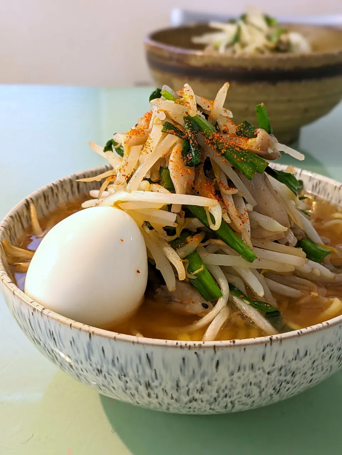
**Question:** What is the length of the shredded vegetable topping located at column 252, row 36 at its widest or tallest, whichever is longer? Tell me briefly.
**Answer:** around 99 mm

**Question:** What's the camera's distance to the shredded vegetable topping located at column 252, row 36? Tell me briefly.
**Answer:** It's 618 mm away.

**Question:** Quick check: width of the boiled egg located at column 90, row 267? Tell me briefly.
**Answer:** That'd be about 45 mm.

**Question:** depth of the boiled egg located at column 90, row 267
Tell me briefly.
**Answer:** 252 mm.

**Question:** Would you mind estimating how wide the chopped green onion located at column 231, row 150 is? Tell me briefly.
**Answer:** Maybe 7 mm.

